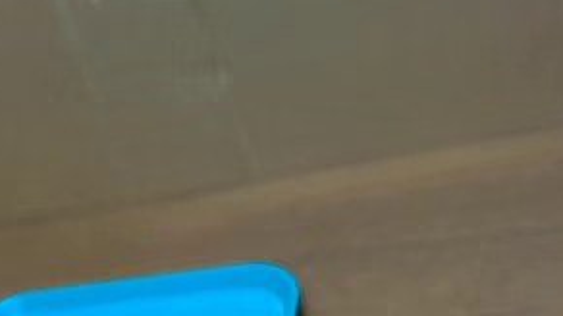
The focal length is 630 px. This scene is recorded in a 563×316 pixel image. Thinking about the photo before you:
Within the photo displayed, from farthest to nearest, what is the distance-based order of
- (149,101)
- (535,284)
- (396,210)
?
(149,101) → (396,210) → (535,284)

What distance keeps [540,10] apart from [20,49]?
1.683ft

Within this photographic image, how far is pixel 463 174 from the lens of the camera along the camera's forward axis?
0.57m

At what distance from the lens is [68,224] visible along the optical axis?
703mm

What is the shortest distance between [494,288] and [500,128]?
0.24 m

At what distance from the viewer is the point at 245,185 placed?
672 millimetres

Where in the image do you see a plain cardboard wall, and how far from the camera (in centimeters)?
(193,12), 61.8 centimeters

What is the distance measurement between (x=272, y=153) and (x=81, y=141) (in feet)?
0.71

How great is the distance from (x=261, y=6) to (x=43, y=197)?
349 mm

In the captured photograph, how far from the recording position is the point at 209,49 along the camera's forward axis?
63.0cm

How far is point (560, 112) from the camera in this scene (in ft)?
2.01

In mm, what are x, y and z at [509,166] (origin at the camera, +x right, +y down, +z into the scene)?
(198, 8, 564)

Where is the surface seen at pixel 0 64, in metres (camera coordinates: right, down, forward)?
(-0.307, -0.103, 0.667)

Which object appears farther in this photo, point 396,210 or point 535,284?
point 396,210

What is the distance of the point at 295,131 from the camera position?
653 millimetres

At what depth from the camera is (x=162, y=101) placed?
65.8cm

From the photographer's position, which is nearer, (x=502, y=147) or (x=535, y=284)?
(x=535, y=284)

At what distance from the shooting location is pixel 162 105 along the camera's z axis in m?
0.66
